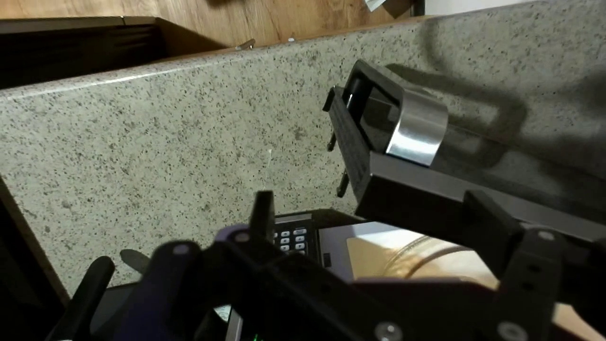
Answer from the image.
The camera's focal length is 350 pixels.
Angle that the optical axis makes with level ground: 67°
